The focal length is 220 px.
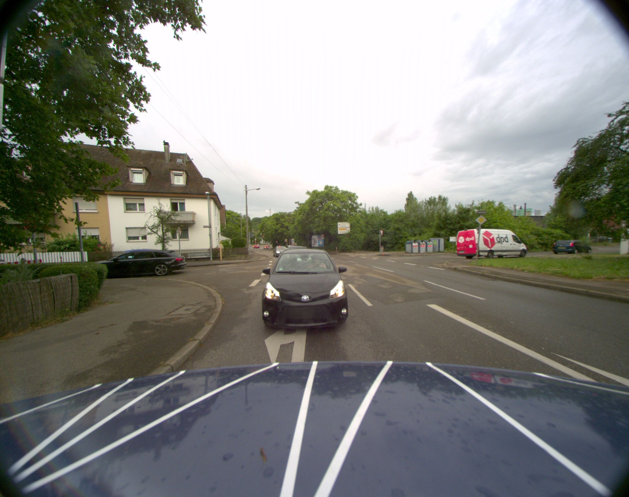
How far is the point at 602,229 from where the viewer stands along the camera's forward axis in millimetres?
10079

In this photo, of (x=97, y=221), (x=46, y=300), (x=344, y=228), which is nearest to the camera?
(x=46, y=300)

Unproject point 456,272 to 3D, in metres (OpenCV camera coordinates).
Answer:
(7.88, 1.22, 12.36)

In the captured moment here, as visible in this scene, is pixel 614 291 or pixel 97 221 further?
pixel 97 221

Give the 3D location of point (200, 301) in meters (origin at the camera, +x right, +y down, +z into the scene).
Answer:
(-3.46, 1.52, 6.62)

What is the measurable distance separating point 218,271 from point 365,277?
31.4ft

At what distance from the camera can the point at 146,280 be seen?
11548mm

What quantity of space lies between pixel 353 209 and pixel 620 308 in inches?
1329

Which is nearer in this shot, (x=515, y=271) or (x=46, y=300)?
(x=46, y=300)

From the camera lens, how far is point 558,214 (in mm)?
12497

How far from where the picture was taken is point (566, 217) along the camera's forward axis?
459 inches

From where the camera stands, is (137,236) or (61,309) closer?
(61,309)

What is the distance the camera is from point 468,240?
1877cm

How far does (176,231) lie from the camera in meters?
20.4

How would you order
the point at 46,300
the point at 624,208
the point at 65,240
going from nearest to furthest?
1. the point at 46,300
2. the point at 624,208
3. the point at 65,240

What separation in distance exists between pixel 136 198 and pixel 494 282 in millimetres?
28483

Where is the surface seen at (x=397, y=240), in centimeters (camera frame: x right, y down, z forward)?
(1361, -175, 3692)

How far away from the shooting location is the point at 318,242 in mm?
46531

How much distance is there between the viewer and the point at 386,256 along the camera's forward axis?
86.7 feet

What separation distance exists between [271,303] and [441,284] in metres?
7.93

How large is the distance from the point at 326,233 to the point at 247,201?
14.3 meters

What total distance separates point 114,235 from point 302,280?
25.0 metres

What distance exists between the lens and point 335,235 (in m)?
38.8
